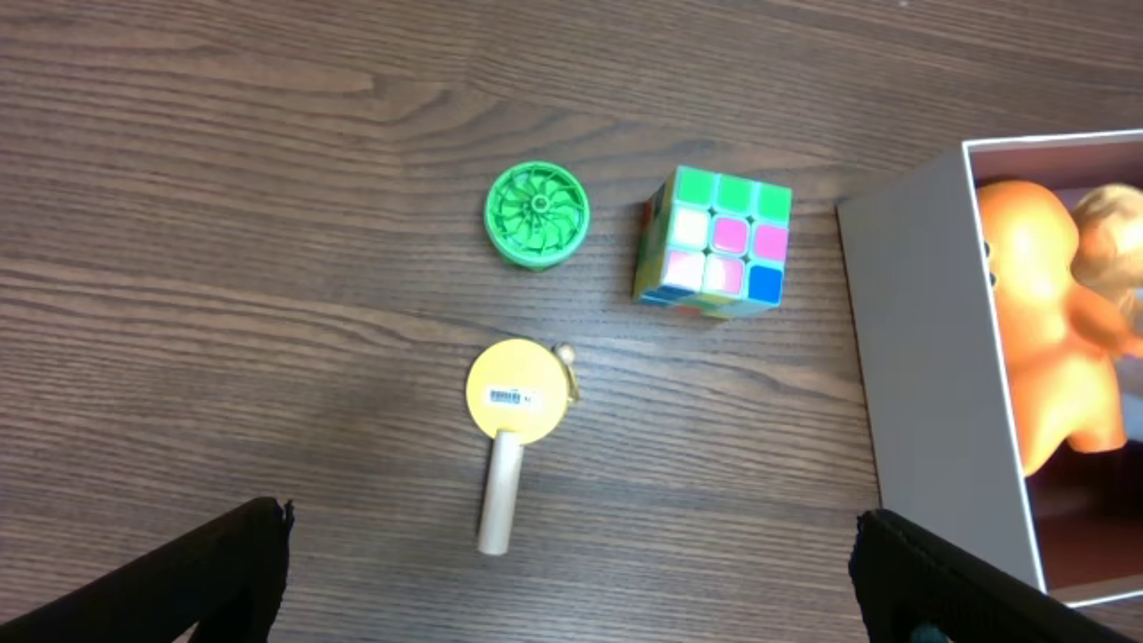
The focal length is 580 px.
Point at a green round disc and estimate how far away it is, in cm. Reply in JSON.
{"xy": [538, 211], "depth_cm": 28.0}
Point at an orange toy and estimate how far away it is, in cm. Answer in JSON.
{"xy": [1065, 331], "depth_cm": 26.8}
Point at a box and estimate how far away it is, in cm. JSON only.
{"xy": [915, 247], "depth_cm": 26.9}
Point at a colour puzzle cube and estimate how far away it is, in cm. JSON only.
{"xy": [717, 215], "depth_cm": 26.0}
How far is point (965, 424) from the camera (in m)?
0.250
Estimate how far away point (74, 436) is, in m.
0.265
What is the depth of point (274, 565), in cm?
9.1
